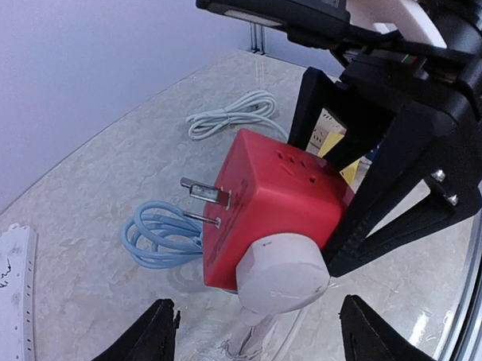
How far left/right must the TCP travel to sit in line with the white power strip @ [17, 243]? A rough figure will do. Tell me briefly. Roughly 15 inches left for the white power strip @ [17, 243].
If I'm looking through this camera, how far away is the white power strip @ [17, 243]? A rough figure will do. Tell me briefly. It's roughly 13 inches from the lens.
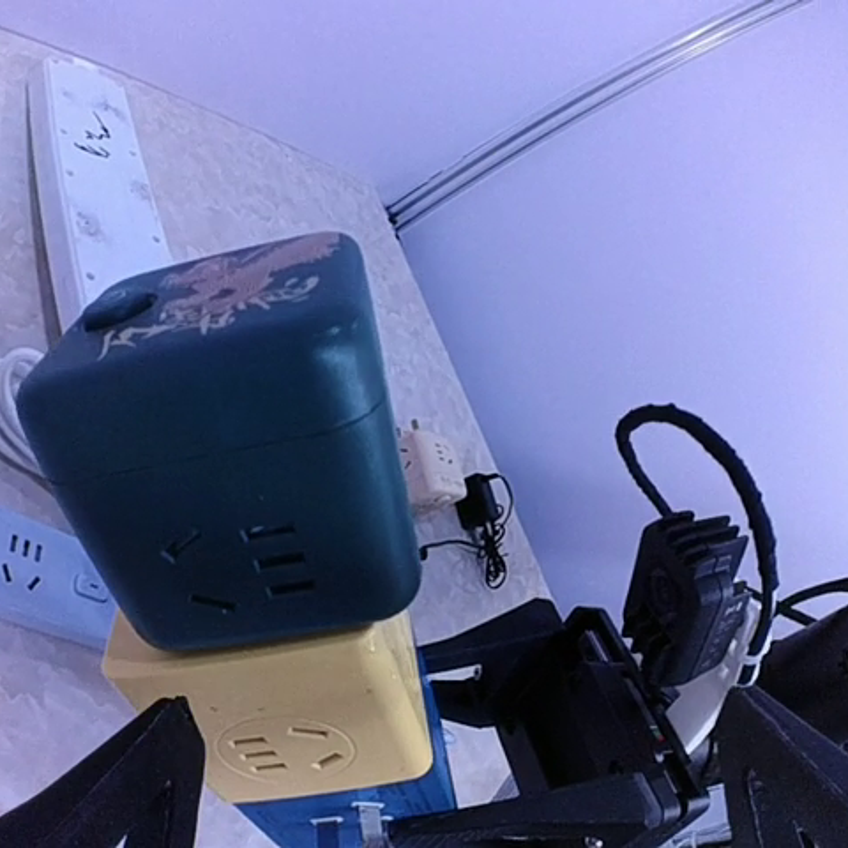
How far left/right must the TCP travel to sit in line with the yellow plastic socket cube @ [308, 716]? A rough figure will do. Tell me briefly. Roughly 1 inch left for the yellow plastic socket cube @ [308, 716].
If I'm looking through this camera, how far away is the yellow plastic socket cube @ [308, 716]? A rough figure will do. Tell me briefly. It's roughly 5 inches from the lens.
